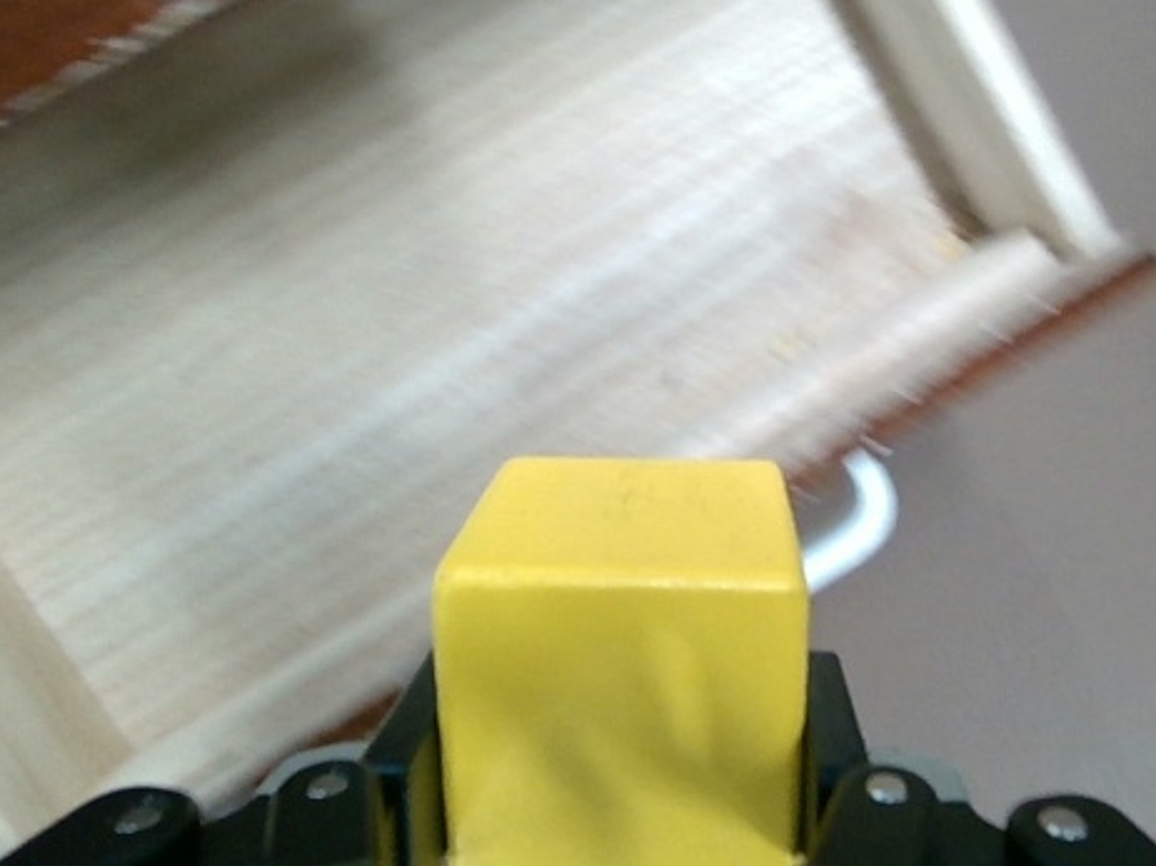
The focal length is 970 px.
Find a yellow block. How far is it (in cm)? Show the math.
Location: (622, 600)
Endpoints: (438, 677), (805, 677)
Apparent size = 805 - 438 = 367 px
Actual size ≈ 4.8 cm
Distance = focal length * actual size / apparent size = 970 * 4.8 / 367 = 12.7 cm
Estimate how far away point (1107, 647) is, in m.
0.42
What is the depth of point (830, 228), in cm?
28.3
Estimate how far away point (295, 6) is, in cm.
26.7
